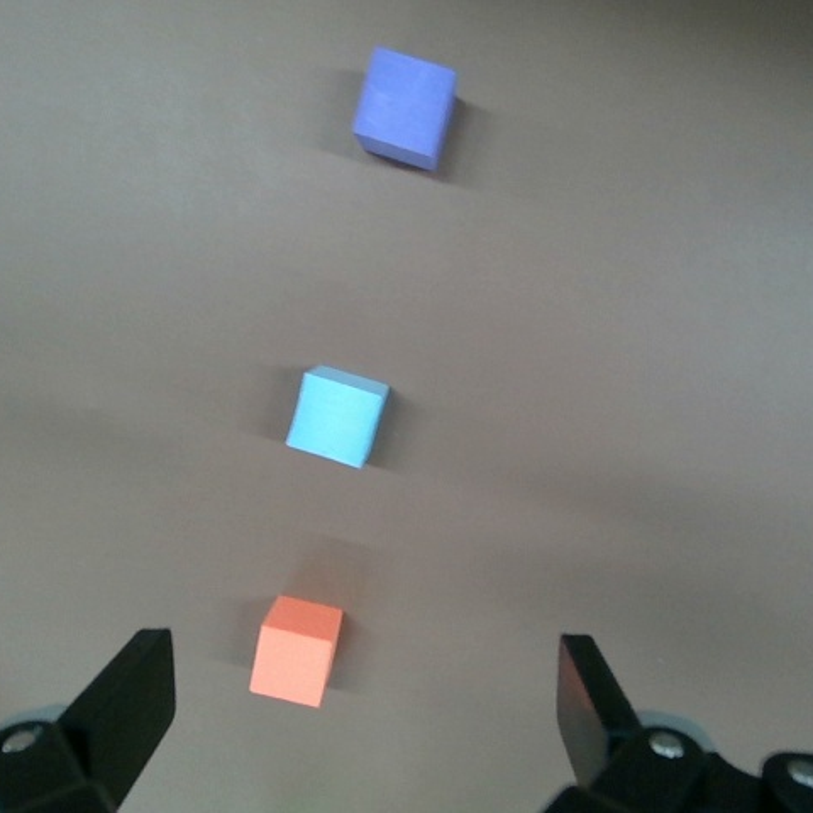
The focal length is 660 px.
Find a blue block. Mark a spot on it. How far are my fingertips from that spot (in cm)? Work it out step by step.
Where the fingertips would meet: at (372, 647), depth ≈ 16.4 cm
Blue block: at (409, 94), depth ≈ 45.9 cm
Ahead = object depth - fingertip depth = 45.9 - 16.4 = 29.5 cm
Right of the fingertips ≈ 0.6 cm
Down from the fingertips ≈ -28.1 cm
Distance = sqrt(ahead^2 + right^2 + down^2) = sqrt(29.5^2 + 0.6^2 + (-28.1)^2) = 40.7 cm
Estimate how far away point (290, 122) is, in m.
0.523
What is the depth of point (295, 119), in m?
0.523
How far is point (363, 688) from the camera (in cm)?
61.4
